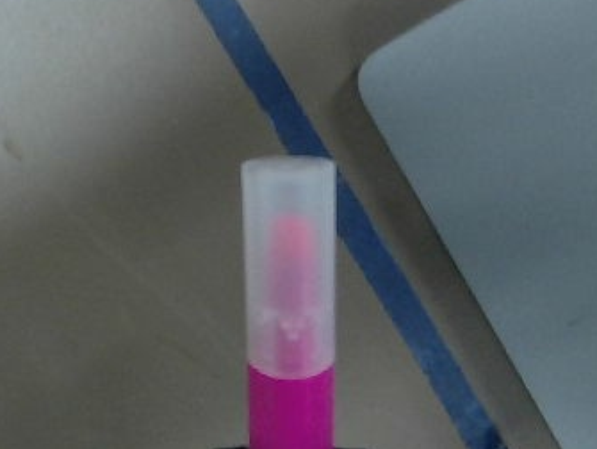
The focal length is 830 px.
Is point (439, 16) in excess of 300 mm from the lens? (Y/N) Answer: N
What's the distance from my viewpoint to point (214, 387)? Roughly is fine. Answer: The depth is 251 mm.
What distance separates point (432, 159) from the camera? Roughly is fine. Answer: Somewhere near 231 mm.
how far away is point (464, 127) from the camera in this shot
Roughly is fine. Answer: Maybe 230 mm.
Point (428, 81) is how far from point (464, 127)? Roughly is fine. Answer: My estimate is 16 mm.
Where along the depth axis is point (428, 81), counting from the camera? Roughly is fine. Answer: It's about 227 mm away.
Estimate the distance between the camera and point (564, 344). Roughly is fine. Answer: Looks like 240 mm.
